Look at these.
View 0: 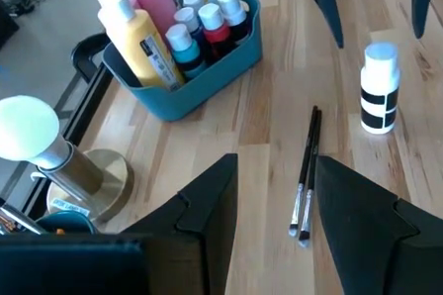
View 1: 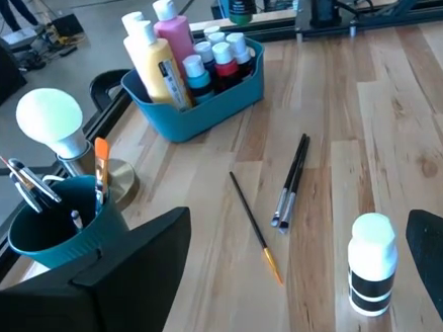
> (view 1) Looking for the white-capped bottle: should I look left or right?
right
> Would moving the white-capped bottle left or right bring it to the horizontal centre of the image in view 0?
left
